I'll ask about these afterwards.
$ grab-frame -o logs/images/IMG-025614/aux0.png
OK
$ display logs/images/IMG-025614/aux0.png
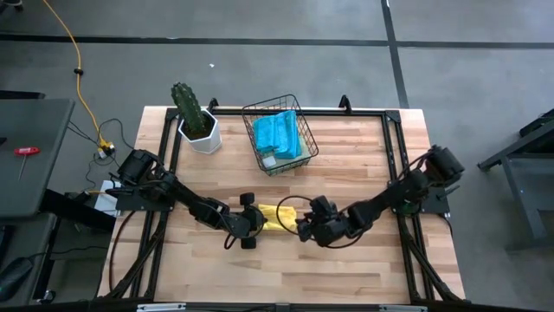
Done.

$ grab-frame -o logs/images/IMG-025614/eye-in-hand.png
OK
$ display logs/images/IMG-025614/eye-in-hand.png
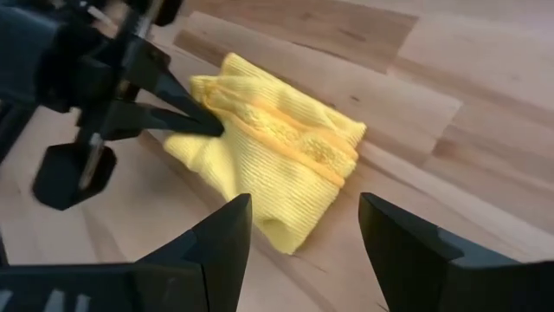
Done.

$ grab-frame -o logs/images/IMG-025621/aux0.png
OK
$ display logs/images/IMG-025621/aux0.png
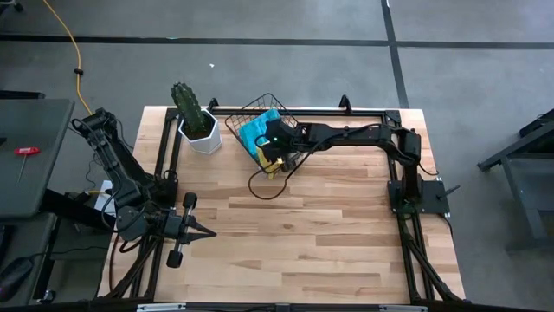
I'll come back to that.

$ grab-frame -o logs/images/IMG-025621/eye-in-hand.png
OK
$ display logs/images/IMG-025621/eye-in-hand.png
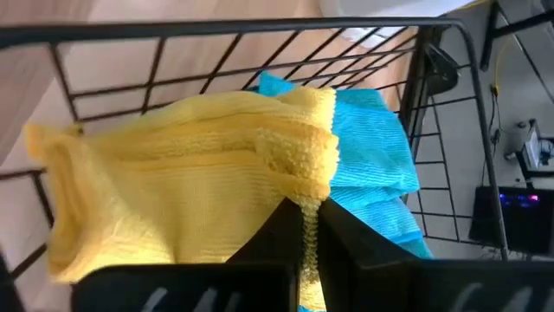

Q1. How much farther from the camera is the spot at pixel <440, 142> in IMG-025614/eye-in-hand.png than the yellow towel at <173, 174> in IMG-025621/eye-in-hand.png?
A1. 3.3 cm

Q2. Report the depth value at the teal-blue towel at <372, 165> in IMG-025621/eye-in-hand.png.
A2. Approx. 19.7 cm

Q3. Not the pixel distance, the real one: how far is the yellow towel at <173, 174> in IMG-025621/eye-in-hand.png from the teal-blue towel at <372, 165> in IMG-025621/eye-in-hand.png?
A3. Approx. 13.5 cm

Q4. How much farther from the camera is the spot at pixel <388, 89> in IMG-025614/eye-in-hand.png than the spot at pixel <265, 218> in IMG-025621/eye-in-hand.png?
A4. 6.9 cm

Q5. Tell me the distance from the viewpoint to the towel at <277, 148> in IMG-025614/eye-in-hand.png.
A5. Approx. 18.2 cm

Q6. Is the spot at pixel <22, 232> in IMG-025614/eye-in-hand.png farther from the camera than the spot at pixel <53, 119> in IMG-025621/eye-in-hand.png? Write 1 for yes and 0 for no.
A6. 1

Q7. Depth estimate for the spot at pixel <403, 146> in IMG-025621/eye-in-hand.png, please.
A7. Approx. 22.2 cm

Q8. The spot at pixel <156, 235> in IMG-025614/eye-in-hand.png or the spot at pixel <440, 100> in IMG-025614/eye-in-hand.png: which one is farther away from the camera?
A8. The spot at pixel <156, 235> in IMG-025614/eye-in-hand.png

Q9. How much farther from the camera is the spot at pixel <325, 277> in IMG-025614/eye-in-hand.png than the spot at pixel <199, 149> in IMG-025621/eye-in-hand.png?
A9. 4.1 cm

